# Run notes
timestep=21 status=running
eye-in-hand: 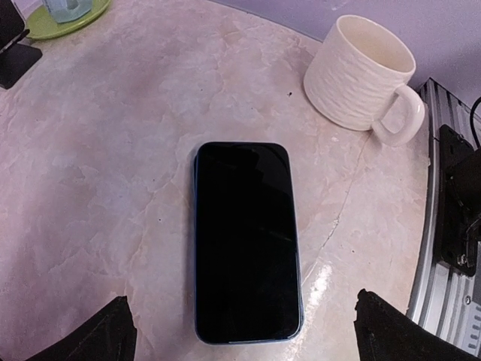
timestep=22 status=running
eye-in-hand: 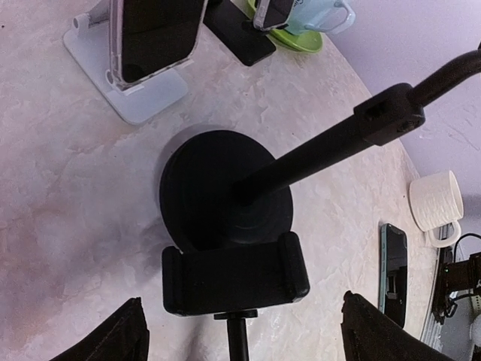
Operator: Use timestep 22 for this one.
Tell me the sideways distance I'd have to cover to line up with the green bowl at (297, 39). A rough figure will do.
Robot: About 83 mm to the right, I think.
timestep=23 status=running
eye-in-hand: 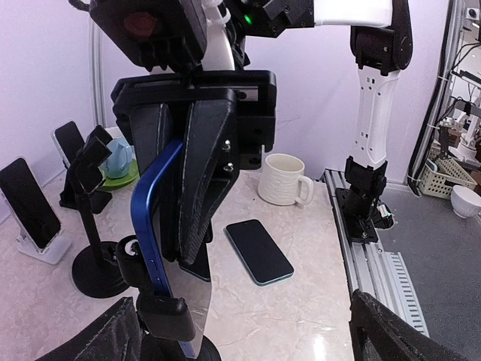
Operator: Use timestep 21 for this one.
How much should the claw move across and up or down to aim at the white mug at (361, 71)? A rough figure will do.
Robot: Jog 102 mm to the right and 83 mm up.
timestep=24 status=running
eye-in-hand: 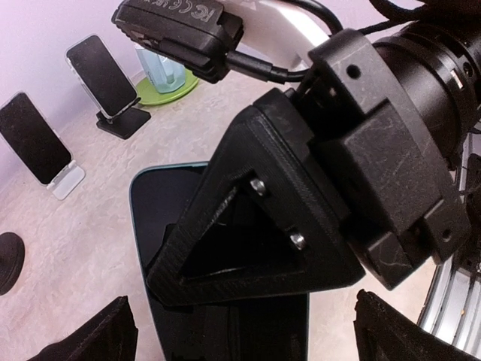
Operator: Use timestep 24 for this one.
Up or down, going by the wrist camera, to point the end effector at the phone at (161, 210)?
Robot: The gripper should go up.
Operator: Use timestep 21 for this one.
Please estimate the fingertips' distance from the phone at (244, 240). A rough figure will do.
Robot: The fingertips are 88 mm from the phone at (244, 240).
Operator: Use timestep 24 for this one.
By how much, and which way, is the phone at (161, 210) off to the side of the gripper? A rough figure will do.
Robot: My estimate is 32 mm to the left.
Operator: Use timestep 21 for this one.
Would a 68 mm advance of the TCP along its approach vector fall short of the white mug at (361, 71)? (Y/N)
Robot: Y
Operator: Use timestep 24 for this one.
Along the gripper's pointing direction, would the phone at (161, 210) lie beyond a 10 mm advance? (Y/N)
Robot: Y
